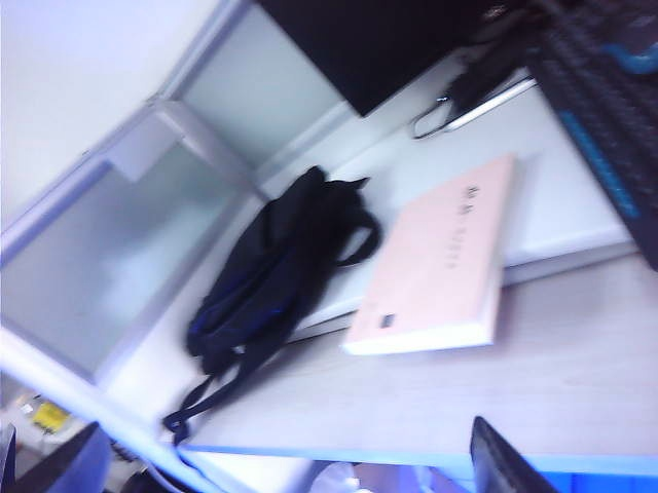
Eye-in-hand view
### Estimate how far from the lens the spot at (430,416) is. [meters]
0.430

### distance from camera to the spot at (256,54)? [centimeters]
91.3

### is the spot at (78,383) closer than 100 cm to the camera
Yes.

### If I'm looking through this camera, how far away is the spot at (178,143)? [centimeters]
109.4

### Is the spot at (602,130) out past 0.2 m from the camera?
Yes.

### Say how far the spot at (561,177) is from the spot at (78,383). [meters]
0.805

